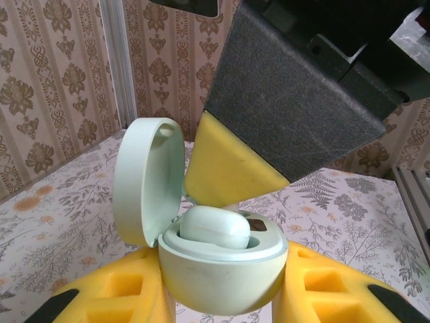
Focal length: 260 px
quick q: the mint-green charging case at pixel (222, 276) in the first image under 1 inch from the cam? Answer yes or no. No.
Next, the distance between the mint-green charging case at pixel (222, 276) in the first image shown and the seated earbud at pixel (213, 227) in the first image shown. 0.5 inches.
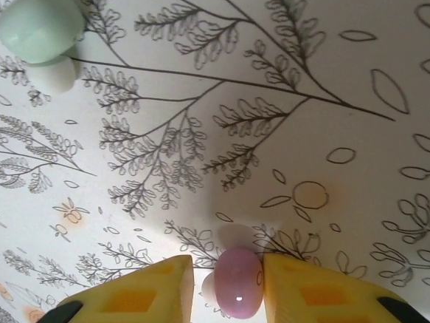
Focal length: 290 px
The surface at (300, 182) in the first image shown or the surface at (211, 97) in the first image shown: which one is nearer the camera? The surface at (211, 97) in the first image shown.
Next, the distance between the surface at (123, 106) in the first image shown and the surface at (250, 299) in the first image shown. 30.9 inches.
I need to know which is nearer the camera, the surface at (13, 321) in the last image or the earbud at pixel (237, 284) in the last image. The earbud at pixel (237, 284) in the last image.
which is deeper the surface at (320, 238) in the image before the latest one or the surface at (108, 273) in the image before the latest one The surface at (320, 238) in the image before the latest one.
